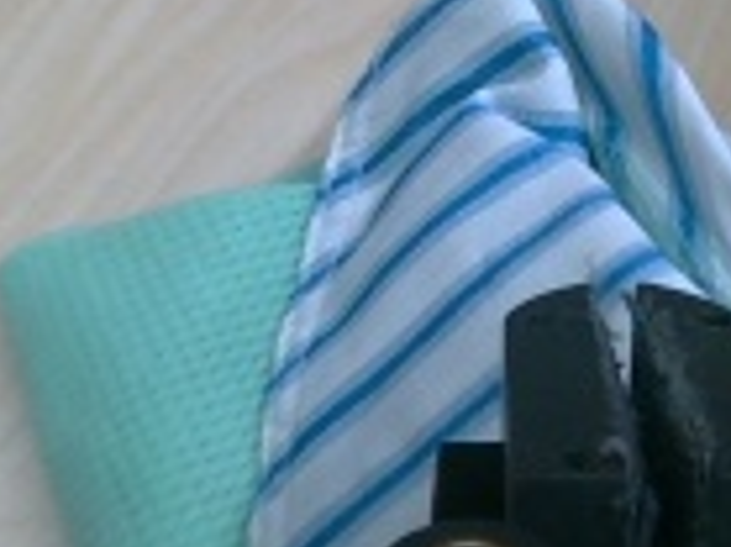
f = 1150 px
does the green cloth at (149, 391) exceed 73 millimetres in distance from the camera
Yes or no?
yes
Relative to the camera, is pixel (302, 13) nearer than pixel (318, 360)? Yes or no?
no
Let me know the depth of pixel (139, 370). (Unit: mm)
182 millimetres
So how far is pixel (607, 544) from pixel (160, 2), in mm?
190 millimetres
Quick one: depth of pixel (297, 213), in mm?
195 millimetres
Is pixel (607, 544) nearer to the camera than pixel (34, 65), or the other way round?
pixel (607, 544)
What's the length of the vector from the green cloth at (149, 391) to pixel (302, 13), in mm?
94 millimetres
